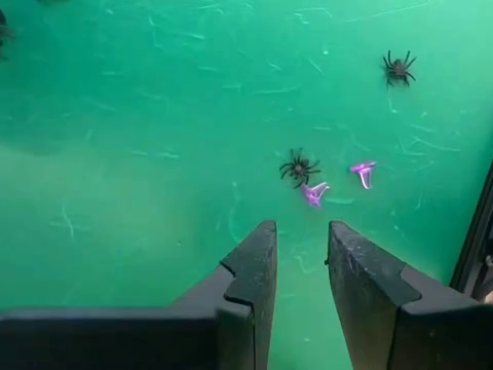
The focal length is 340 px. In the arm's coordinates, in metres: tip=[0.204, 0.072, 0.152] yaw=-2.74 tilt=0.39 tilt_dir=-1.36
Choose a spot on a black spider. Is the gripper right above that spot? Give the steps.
Black spider: at (300, 168)
Spot straight below the gripper: (274, 210)
Error right in the image ≈ 0.021 m
Error up in the image ≈ 0.034 m
Image right, in the arm's axes = (cos(yaw), sin(yaw)) = (cos(-2.74), sin(-2.74)) = (-0.920, -0.391)
Image up, in the arm's axes = (-sin(yaw), cos(yaw)) = (0.391, -0.920)
Move = error right × image right + error up × image up = 0.021 × (-0.920, -0.391) + 0.034 × (0.391, -0.920) = (-0.006, -0.039) m
Target = tip + move = (0.204, 0.072) + (-0.006, -0.039) = (0.198, 0.033) m
Length of the move = √((-0.006)² + (-0.039)²) = 0.039 m
Lined up (within 0.02 m)? 0.039 ≥ 0.02, so no
